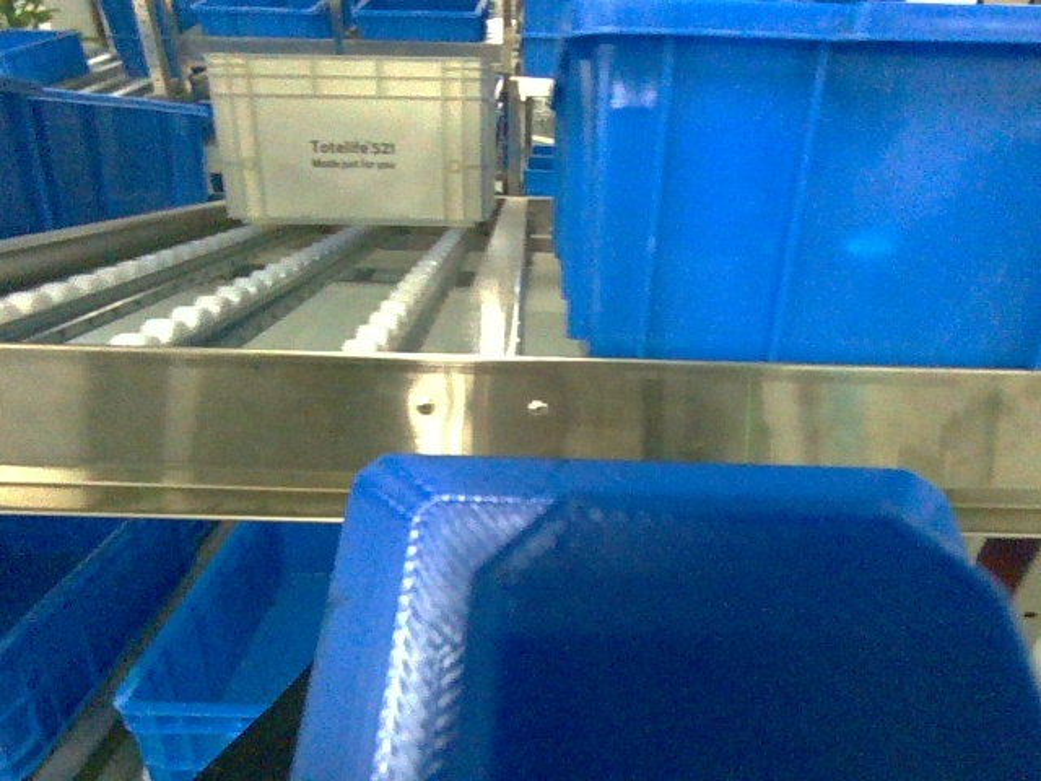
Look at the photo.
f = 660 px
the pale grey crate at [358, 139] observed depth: 35.4 inches
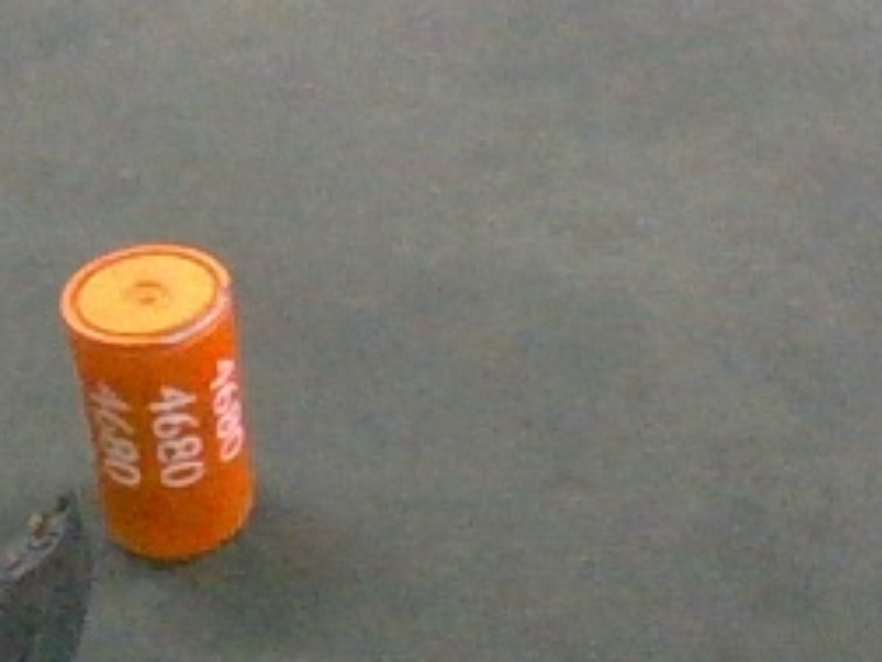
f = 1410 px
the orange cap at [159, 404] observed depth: 14.6 inches
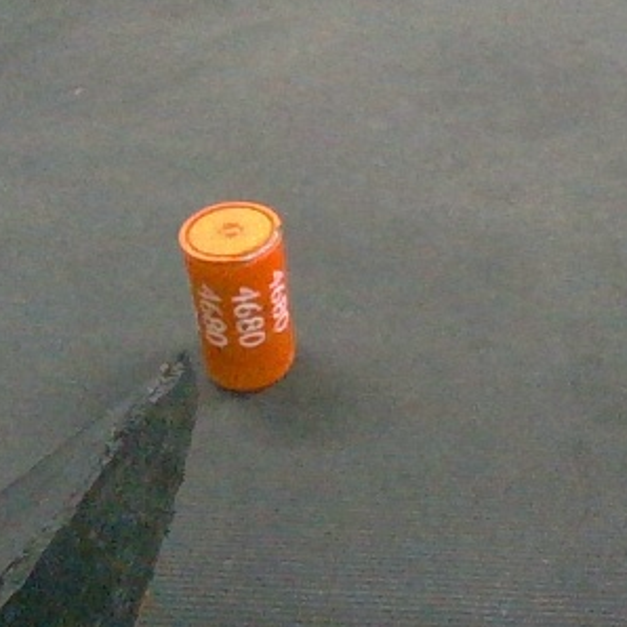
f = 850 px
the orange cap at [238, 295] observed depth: 14.6 inches
